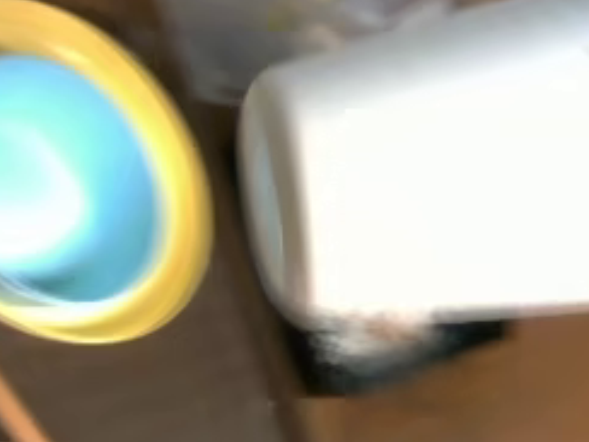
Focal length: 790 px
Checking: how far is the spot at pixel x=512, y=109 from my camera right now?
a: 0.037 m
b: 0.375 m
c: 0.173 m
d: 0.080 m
c
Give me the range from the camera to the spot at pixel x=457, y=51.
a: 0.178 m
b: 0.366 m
a
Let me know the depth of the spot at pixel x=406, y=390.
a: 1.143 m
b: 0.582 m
b
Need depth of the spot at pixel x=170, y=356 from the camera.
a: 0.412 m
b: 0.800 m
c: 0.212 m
a
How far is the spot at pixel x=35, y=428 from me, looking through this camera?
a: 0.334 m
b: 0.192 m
a
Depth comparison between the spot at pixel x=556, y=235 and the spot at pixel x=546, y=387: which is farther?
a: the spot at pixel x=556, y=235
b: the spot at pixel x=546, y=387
b
